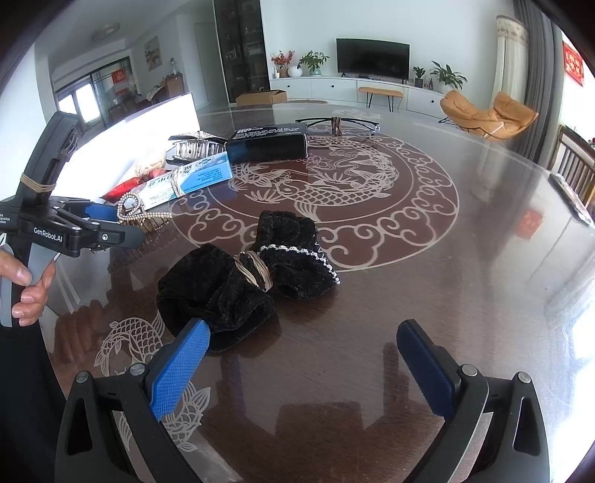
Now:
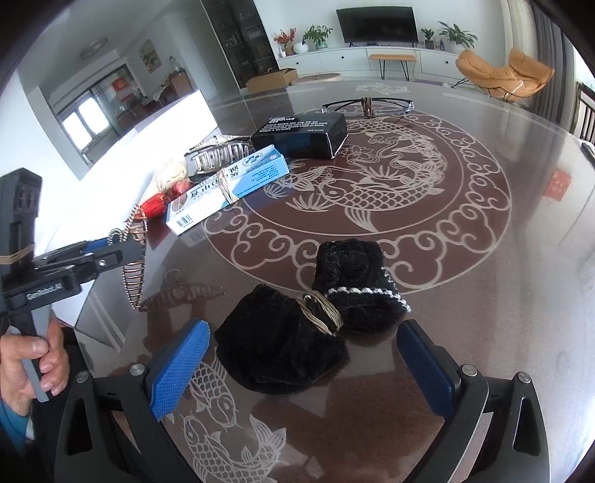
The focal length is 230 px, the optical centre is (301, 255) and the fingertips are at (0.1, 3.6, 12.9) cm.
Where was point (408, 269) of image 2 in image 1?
[344, 252]
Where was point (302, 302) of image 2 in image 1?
[237, 257]
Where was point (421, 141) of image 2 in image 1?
[378, 157]
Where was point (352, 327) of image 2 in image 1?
[280, 286]
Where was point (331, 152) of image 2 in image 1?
[293, 157]
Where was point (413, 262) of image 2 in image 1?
[350, 247]
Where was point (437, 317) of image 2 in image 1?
[367, 294]
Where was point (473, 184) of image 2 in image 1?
[421, 193]
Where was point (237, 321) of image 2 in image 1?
[179, 270]
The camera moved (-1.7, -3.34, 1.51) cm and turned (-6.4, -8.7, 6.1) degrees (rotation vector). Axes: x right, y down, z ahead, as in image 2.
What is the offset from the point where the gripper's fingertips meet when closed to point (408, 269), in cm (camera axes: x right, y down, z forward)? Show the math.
Match in image 1: (344, 252)
Lens distortion: small
Corrected for the turn = (344, 252) rotated by (6.4, 8.7, -6.1) degrees = (380, 219)
Parallax in y = 219 − 269 = -50 px
Pixels from centre = 219 − 255 = -36 px
Depth = (focal length × move down − pixels from centre × move ahead) ÷ parallax = (230 × (-3.34) − (-36) × 1.51) ÷ (-50) = (-768.2 − (-54.36)) ÷ (-50) = -713.84 ÷ (-50) = 14.3 cm
Right of the camera ≈ 7.3 cm
Down from the camera ≈ 1.0 cm
From the fingertips = (right, down, depth) − fingertips = (7.3, 1.0, 14.3) − (0.1, 3.6, 12.9) = (7.2, -2.6, 1.4) cm
Between the fingers? no
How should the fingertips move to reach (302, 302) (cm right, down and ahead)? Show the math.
Match in image 1: (237, 257)
Lens distortion: small
Corrected for the turn = (237, 257) rotated by (6.4, 8.7, -6.1) degrees = (272, 236)
Parallax in y = 236 − 302 = -66 px
Pixels from centre = 236 − 255 = -19 px
Depth = (focal length × move down − pixels from centre × move ahead) ÷ parallax = (230 × (-3.34) − (-19) × 1.51) ÷ (-66) = (-768.2 − (-28.69)) ÷ (-66) = -739.51 ÷ (-66) = 11.2 cm
Right of the camera = (x − centre x) × depth ÷ focal length = (302 − 301) × 11.2 ÷ 230 = 0.0 cm
Down from the camera = (y − centre y) × depth ÷ focal length = (302 − 255) × 11.2 ÷ 230 = 2.3 cm
From the fingertips = (right, down, depth) − fingertips = (0.0, 2.3, 11.2) − (0.1, 3.6, 12.9) = (-0.1, -1.3, -1.7) cm
Between the fingers? maybe
